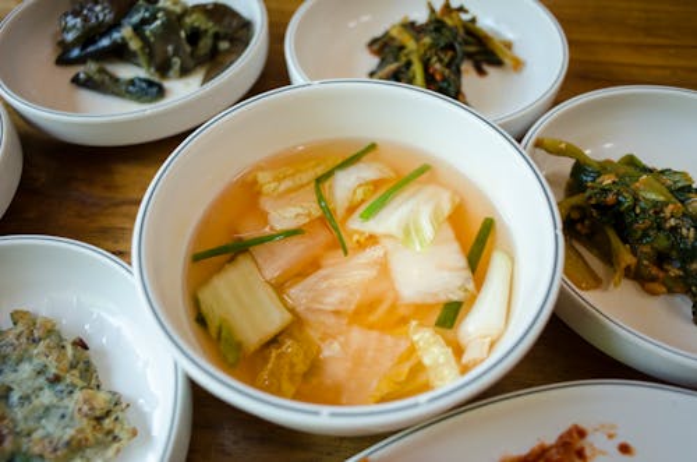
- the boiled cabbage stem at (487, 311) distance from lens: 10.9 inches
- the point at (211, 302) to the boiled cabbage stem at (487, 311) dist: 3.6 inches
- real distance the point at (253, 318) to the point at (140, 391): 2.0 inches
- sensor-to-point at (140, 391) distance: 11.5 inches
